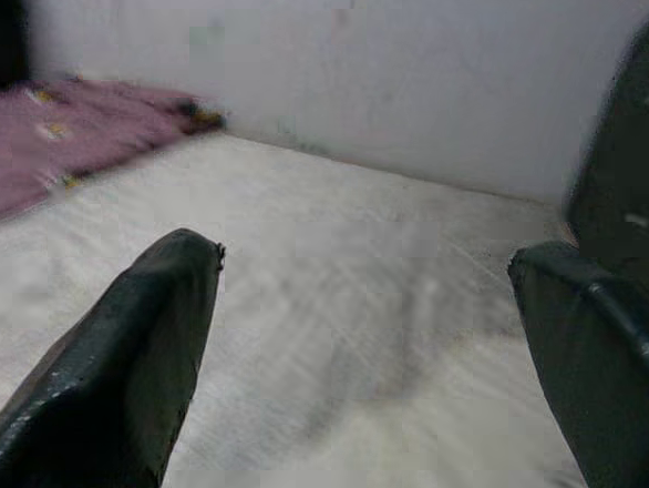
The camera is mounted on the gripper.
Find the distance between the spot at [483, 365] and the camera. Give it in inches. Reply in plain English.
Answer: In this image, the depth of the spot at [483, 365] is roughly 17.7 inches.
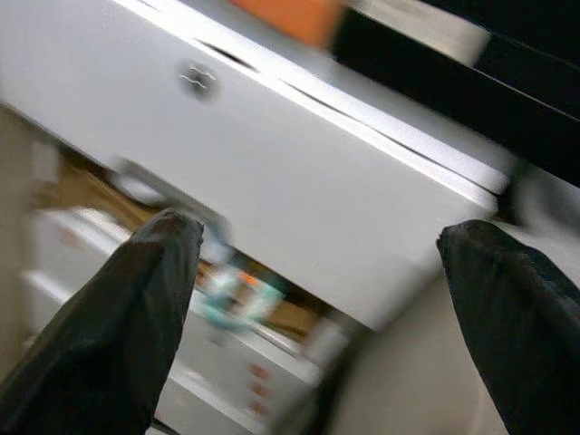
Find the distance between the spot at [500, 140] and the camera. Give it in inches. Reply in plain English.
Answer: In this image, the depth of the spot at [500, 140] is roughly 9.1 inches.
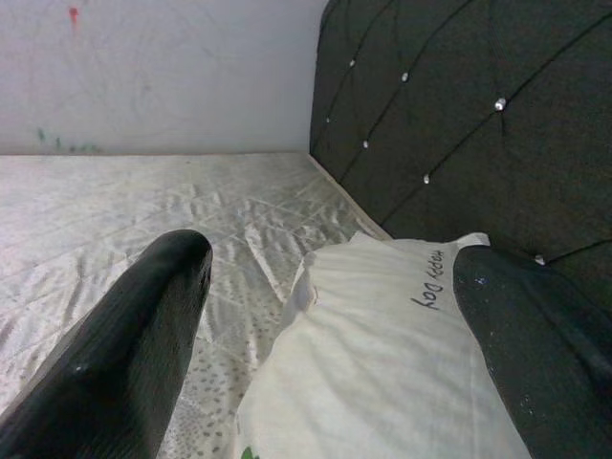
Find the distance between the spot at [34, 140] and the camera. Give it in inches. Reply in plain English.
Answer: In this image, the depth of the spot at [34, 140] is roughly 45.7 inches.
